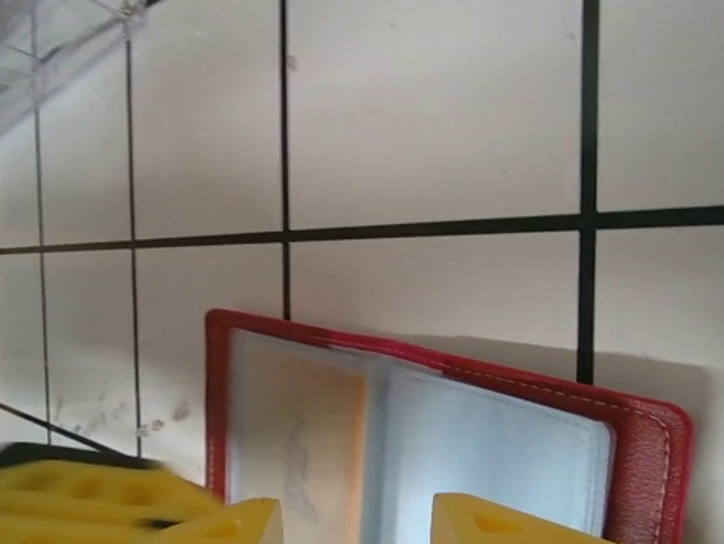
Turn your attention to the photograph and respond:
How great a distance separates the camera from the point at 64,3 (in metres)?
0.298

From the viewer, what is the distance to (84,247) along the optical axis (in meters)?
0.296

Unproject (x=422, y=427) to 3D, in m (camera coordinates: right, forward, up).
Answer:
(0.016, 0.155, -0.040)

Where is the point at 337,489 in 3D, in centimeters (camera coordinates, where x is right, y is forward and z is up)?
(-0.7, 17.4, -6.4)

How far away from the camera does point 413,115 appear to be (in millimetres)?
168

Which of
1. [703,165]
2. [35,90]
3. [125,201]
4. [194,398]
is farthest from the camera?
[35,90]

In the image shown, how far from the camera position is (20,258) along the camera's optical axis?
34.8 cm

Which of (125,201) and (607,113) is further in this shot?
(125,201)

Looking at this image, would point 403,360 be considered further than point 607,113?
Yes

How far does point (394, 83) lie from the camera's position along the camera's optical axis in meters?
0.172

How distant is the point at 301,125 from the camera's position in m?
0.196

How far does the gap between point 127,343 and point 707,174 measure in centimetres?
23.7

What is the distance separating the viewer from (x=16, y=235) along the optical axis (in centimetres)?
35.2

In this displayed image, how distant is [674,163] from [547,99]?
0.032 metres

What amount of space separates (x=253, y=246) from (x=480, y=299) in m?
0.091

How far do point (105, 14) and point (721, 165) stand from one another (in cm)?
25.9

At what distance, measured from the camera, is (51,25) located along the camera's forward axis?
30.8cm

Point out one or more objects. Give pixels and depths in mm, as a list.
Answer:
- tan credit card (316, 467): 179 mm
